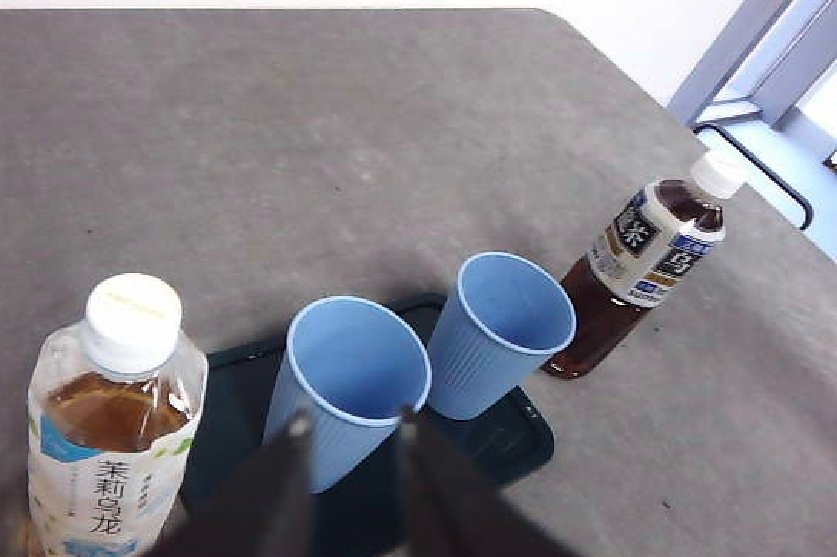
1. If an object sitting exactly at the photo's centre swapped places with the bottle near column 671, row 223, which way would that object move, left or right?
right
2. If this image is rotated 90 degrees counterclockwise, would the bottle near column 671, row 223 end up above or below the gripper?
above
